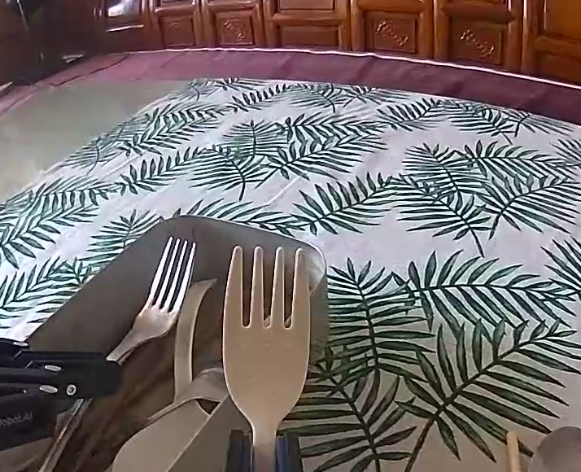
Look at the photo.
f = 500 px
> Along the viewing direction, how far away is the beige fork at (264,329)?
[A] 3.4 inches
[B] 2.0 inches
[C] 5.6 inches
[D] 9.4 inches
[C]
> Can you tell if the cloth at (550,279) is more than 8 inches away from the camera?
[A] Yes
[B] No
[A]
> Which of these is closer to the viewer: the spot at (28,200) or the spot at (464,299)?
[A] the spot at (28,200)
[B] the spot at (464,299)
[B]
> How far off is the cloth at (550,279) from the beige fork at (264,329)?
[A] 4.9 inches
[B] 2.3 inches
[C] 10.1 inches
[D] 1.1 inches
[C]
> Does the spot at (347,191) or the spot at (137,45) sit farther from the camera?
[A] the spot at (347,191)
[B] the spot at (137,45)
[B]
